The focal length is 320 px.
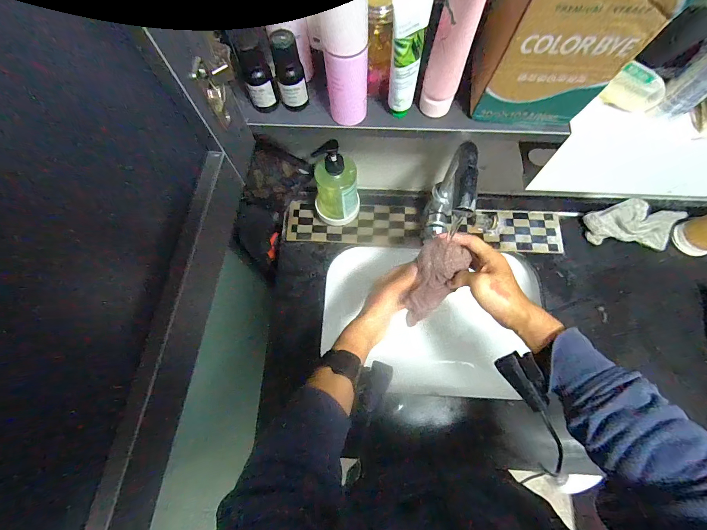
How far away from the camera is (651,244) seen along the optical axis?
2.160 feet

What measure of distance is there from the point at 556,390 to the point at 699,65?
1.127ft

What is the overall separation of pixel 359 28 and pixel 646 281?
0.732 meters

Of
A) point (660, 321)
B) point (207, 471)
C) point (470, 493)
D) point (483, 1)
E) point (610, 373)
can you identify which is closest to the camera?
point (483, 1)

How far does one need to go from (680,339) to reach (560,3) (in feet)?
2.286

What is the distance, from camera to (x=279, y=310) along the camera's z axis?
0.642 meters

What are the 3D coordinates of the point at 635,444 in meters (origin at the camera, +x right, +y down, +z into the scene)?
(0.269, 0.172, 0.305)

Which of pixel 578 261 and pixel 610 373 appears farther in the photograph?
pixel 578 261

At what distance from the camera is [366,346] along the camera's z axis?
0.487 metres

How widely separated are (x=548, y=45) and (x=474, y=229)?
45.5 centimetres

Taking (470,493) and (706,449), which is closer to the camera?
(706,449)

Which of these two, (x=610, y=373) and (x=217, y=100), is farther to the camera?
(x=610, y=373)

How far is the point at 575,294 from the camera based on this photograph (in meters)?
0.642

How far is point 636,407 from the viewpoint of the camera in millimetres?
313

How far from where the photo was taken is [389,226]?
695 millimetres

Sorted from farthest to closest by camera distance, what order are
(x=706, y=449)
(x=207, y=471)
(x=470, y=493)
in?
(x=207, y=471)
(x=470, y=493)
(x=706, y=449)

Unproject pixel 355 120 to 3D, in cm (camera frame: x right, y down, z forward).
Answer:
(0.2, -15.3, 33.7)

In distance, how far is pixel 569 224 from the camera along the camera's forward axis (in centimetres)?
68.3

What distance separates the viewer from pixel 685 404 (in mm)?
572

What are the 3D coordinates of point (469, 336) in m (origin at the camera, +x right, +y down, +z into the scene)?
(0.269, 0.165, 0.740)

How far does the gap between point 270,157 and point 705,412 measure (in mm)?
879

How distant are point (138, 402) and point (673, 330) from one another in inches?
33.87

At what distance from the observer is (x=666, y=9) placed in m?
0.218
